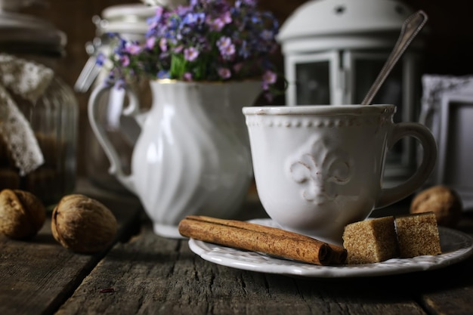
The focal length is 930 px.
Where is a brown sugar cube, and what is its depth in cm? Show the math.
Location: (371, 240)
Endpoints: (344, 247), (395, 233)
Span in pixels = sqrt((395 - 344)^2 + (247 - 233)^2) = 53 px
Physical span: about 2.8 cm
Depth = focal length * physical span / span in pixels = 930 * 2.8 / 53 = 49.1 cm
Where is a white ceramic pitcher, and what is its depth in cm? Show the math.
Location: (187, 149)
Endpoints: (155, 231), (220, 83)
Span in pixels = sqrt((220 - 155)^2 + (231 - 83)^2) = 162 px
Physical span: about 10.6 cm
Depth = focal length * physical span / span in pixels = 930 * 10.6 / 162 = 60.9 cm
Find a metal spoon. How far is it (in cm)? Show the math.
Location: (397, 50)
Endpoints: (364, 104), (422, 10)
Span in pixels = sqrt((422 - 364)^2 + (104 - 10)^2) = 110 px
Physical span: about 6.7 cm
Depth = focal length * physical span / span in pixels = 930 * 6.7 / 110 = 56.6 cm
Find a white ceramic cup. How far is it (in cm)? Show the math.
Location: (329, 164)
Endpoints: (253, 168), (436, 156)
Span in pixels = sqrt((436 - 253)^2 + (168 - 156)^2) = 183 px
Physical span: about 10.0 cm
Depth = focal length * physical span / span in pixels = 930 * 10.0 / 183 = 50.8 cm
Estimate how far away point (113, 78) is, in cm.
63.0
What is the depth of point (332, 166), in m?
0.50
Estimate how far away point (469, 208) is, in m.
0.69
